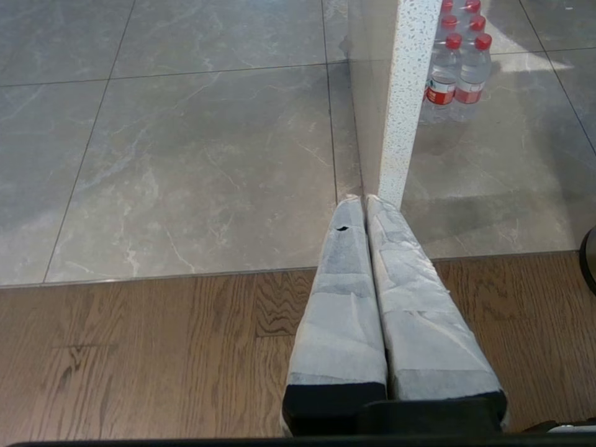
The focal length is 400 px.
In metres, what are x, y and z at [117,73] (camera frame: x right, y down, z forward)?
(-0.505, -0.422, 1.177)

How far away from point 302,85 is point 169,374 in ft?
2.517

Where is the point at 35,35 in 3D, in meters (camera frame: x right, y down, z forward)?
(-0.802, -0.579, 1.303)

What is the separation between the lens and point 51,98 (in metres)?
1.146

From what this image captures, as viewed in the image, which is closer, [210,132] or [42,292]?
[42,292]

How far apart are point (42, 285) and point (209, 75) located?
2.184ft

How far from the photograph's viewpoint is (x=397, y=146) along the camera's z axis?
52.9 cm

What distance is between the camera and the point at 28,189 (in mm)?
981

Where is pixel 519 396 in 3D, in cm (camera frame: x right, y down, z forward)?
(38.1, 29.7, 65.6)

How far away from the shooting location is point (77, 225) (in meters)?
0.915

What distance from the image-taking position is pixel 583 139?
0.909 meters

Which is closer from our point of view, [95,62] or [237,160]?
[237,160]

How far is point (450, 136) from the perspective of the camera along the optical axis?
0.949 m

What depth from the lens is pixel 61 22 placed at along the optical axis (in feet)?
4.359

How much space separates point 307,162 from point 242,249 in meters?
0.258

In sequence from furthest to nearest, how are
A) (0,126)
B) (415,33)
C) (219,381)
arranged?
(0,126), (219,381), (415,33)

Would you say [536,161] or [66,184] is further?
[66,184]

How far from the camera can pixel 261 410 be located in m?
0.682

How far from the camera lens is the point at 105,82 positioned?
3.803 feet

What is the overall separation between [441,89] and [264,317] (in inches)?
24.80

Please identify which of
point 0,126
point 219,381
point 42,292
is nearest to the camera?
point 219,381

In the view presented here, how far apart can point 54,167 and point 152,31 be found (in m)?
0.534

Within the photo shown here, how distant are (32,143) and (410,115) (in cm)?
99.1
